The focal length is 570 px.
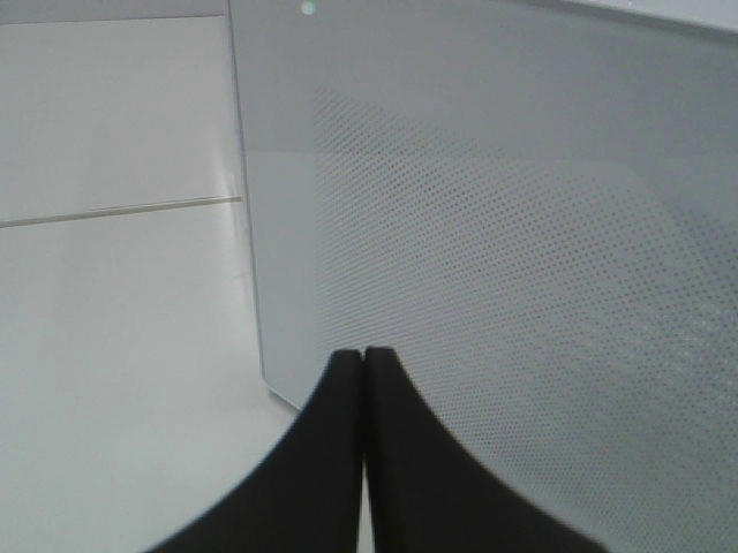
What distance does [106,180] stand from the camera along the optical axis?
1.879 ft

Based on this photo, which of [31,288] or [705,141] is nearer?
[705,141]

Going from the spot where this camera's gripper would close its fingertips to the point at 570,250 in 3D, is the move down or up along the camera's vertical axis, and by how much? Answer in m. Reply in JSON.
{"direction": "up", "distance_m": 0.032}

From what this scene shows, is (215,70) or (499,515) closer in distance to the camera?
(499,515)

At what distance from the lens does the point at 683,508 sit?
0.199 meters

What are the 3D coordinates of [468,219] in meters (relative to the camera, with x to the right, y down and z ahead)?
(0.036, -0.011, 0.203)

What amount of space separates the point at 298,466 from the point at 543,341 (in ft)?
0.486

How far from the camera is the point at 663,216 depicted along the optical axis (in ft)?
0.526

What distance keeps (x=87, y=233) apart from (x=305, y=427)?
478mm

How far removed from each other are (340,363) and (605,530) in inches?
7.02

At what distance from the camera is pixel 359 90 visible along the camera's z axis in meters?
0.204

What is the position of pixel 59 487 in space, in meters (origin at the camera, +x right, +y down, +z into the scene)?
(-0.165, 0.127, 0.309)

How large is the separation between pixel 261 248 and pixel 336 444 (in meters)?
0.220

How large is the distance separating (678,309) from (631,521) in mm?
98

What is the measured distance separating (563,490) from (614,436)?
4.3 cm

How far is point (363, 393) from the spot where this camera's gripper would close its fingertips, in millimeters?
22

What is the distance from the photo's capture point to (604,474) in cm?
21.5

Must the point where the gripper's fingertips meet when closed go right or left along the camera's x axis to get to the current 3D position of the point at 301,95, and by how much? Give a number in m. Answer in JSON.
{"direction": "left", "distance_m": 0.026}

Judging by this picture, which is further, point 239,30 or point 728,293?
point 239,30

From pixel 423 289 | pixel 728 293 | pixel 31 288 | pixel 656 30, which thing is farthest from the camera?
pixel 31 288

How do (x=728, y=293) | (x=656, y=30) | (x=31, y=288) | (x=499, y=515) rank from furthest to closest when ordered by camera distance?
(x=31, y=288) → (x=728, y=293) → (x=656, y=30) → (x=499, y=515)

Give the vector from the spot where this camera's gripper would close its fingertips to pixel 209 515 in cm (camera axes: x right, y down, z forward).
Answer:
(-1.8, -0.1, -5.5)

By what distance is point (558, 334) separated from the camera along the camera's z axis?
0.657 ft

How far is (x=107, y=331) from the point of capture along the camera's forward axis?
15.97 inches

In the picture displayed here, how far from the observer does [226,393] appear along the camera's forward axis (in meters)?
0.363

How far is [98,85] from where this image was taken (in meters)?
0.761

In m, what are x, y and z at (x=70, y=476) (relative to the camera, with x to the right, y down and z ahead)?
(-0.162, 0.123, 0.315)
